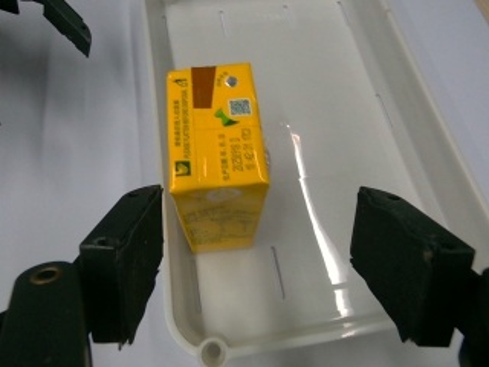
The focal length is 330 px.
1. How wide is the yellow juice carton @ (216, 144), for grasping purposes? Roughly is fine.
4 cm
